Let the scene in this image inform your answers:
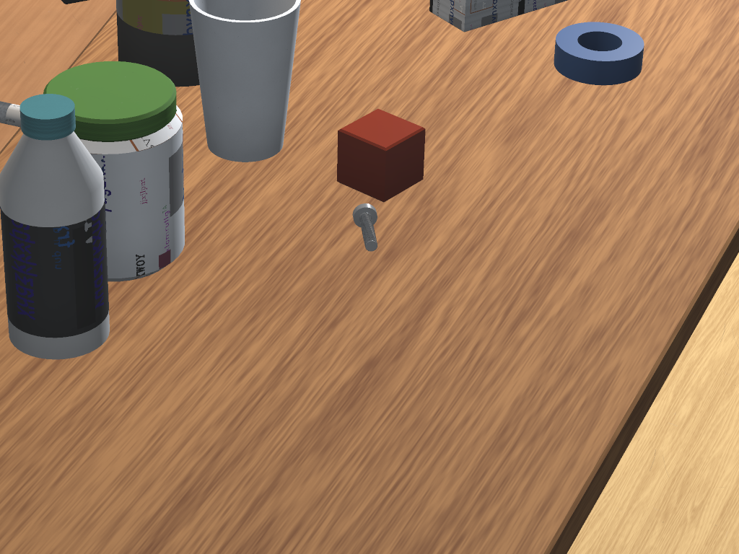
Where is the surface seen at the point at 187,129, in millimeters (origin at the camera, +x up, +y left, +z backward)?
(100, 123, -1558)

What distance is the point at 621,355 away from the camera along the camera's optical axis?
4.393 feet

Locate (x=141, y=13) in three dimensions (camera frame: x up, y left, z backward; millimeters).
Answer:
(182, 157, -1587)

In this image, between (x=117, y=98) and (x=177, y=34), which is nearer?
(x=117, y=98)

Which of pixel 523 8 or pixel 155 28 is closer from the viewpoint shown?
pixel 155 28

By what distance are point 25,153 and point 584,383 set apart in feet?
1.116

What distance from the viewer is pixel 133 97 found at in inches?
53.44

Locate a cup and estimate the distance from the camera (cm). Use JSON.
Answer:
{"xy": [245, 73], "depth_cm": 147.9}

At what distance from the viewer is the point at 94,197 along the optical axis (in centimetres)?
128.1

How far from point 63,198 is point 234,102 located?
0.820ft

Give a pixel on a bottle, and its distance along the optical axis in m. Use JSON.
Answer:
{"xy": [54, 236], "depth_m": 1.277}

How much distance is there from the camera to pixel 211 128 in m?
1.518

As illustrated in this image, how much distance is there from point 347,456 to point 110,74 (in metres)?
0.292

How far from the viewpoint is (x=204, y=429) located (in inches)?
49.87

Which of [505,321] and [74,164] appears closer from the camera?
[74,164]

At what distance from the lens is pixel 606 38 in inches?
65.38

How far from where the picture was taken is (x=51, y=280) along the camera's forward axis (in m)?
1.292

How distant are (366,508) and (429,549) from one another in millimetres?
47

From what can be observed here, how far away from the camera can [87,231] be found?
128.6cm
